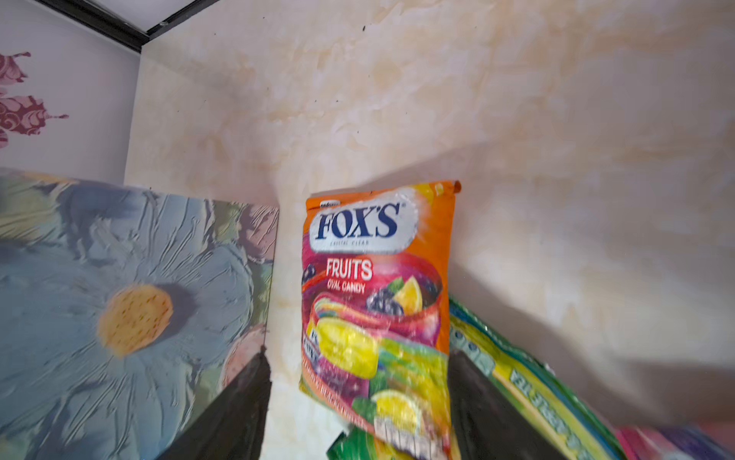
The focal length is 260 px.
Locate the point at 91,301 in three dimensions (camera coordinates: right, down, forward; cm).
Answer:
(-13.5, 4.0, 13.1)

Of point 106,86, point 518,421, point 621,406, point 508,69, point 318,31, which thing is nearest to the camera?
point 518,421

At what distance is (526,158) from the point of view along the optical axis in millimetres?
152

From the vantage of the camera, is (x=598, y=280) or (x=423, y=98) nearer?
(x=598, y=280)

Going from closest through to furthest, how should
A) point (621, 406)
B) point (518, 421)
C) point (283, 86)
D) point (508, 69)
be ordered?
point (518, 421)
point (621, 406)
point (508, 69)
point (283, 86)

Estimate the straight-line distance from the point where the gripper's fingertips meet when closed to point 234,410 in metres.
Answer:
0.04

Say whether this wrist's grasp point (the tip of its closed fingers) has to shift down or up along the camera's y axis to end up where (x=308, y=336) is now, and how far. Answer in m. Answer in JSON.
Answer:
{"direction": "down", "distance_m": 0.031}

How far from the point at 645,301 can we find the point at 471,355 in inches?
3.27

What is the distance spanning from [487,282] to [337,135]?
0.526ft

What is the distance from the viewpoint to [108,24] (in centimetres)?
48.3

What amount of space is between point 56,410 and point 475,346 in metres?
0.21

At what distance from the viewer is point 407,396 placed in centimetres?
13.3

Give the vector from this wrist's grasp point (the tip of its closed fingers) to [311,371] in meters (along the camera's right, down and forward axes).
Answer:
(-0.032, 0.053, 0.093)

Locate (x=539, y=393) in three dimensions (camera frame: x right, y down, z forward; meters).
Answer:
(0.089, 0.079, 0.125)

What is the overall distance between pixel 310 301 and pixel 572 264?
0.16 m

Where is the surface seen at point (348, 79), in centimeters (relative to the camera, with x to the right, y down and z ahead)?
(-0.7, -11.4, 22.6)

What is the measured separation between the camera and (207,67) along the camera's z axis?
359mm

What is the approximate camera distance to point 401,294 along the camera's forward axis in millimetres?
140

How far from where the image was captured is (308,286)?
7.73 inches

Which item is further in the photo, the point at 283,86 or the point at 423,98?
the point at 283,86

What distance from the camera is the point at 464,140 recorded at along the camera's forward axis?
0.17 m

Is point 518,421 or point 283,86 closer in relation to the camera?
point 518,421

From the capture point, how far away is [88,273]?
0.13 m

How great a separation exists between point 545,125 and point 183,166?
422mm

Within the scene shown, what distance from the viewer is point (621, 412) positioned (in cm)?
12.3

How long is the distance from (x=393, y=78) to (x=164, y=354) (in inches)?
9.47

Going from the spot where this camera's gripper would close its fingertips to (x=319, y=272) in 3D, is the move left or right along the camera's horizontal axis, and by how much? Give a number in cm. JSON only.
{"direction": "left", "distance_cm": 2.6}
